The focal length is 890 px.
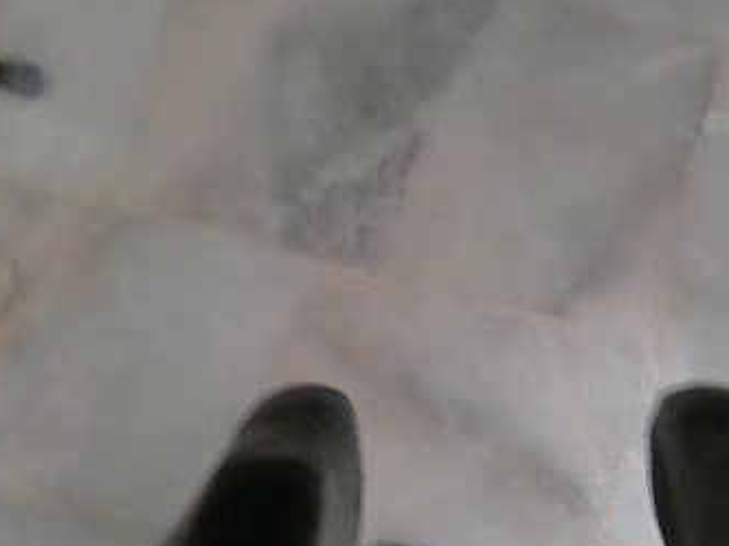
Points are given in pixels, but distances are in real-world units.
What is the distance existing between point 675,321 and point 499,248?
0.465 feet

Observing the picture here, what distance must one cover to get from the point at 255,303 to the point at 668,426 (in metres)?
0.595

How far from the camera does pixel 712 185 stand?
2.232 feet

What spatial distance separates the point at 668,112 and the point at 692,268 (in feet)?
0.422

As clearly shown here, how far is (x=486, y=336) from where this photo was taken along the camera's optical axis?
0.660 meters

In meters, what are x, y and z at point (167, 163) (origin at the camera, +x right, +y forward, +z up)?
(-0.162, 0.737, 0.089)

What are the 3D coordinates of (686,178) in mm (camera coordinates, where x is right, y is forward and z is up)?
(248, 683, 72)

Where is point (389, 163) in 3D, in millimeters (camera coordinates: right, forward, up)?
(20, 706, 86)

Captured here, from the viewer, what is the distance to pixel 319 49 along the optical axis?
75.0 centimetres

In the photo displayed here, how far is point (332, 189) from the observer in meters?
0.705

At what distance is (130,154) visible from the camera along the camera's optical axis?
29.51 inches

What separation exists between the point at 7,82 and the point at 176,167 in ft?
0.619

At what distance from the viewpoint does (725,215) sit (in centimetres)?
67.2

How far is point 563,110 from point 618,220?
100mm

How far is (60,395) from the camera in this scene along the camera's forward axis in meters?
0.681

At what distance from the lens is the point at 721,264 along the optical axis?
0.662m

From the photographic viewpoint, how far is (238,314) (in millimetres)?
683

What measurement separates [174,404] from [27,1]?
1.417 ft

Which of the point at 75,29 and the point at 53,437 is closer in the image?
the point at 53,437
